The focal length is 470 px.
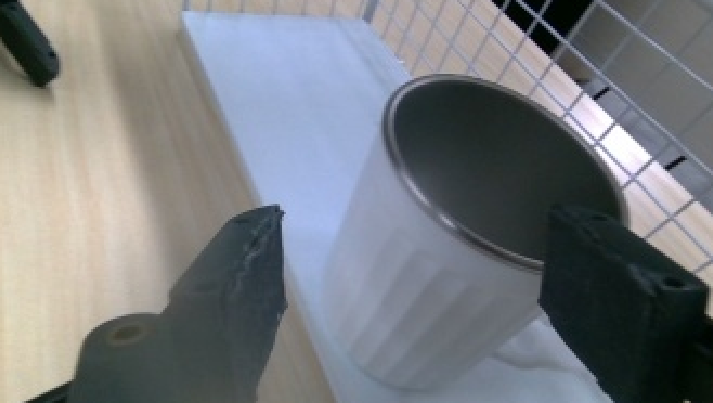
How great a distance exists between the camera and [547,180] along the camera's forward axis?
0.185 m

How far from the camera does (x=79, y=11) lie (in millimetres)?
326

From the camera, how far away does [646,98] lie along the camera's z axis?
169.6 cm

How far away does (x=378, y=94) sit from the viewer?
1.106ft

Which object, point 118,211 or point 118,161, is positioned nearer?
point 118,211

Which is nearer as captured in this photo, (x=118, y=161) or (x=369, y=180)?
(x=369, y=180)

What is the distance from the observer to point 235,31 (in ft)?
1.112

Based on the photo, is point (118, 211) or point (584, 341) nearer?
point (584, 341)

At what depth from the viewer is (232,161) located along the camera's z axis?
0.275 m

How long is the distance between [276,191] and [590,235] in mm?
189

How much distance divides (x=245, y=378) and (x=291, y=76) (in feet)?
0.896

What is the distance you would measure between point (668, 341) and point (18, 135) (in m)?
0.287

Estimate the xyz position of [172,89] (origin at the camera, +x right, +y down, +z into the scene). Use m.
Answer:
(-0.115, -0.070, 0.300)

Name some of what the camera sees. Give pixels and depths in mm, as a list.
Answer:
- ribbed metal cup (456, 243): 130 mm

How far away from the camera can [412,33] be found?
430 millimetres

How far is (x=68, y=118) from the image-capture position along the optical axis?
0.262 m

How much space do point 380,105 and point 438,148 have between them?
146 millimetres

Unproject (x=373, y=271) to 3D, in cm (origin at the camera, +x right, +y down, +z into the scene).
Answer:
(0.6, 2.4, 16.2)
